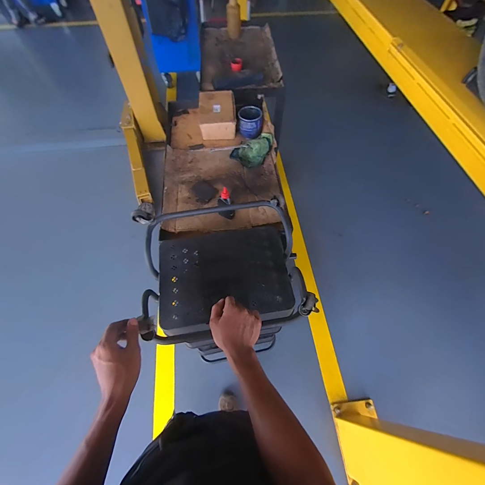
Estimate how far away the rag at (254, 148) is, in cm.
105.6
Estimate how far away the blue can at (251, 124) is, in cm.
112.9
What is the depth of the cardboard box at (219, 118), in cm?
116.3
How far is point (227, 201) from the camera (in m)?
0.835
